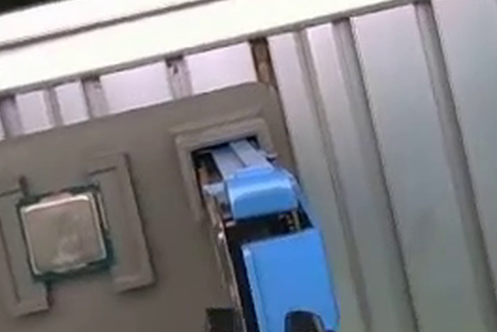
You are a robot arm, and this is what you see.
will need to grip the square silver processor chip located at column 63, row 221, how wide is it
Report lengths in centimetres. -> Approx. 3.3 centimetres.
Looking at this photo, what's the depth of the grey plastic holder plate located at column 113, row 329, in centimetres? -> Approx. 33.3 centimetres.
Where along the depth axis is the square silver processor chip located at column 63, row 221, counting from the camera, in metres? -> Approx. 0.320 metres.
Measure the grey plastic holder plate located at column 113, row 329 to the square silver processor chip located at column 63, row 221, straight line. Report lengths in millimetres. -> Approx. 56 millimetres.
